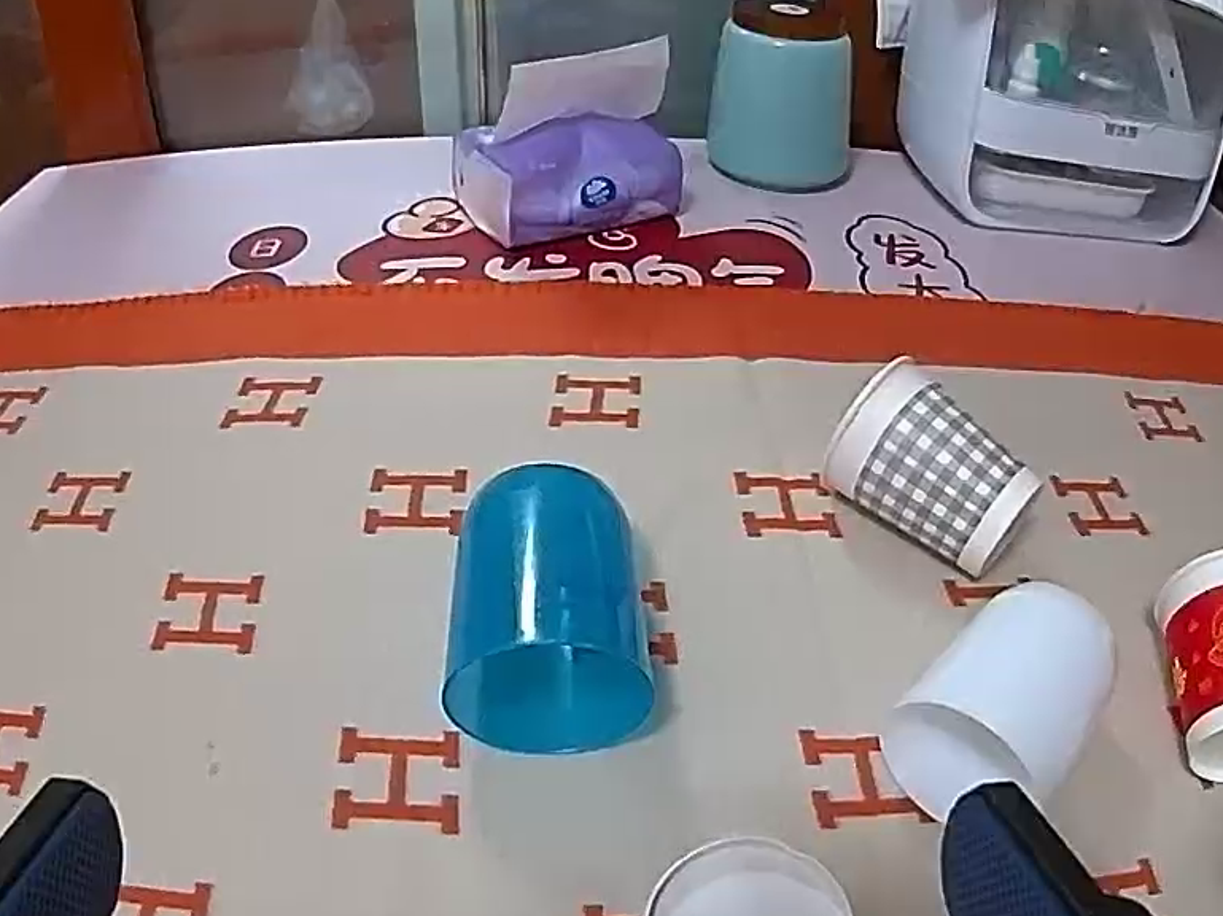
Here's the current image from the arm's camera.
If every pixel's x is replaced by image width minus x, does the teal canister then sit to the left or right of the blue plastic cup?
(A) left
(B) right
A
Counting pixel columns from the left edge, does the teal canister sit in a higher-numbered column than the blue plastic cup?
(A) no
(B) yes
B
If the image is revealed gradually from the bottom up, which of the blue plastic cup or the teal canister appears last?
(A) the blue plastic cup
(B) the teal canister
B
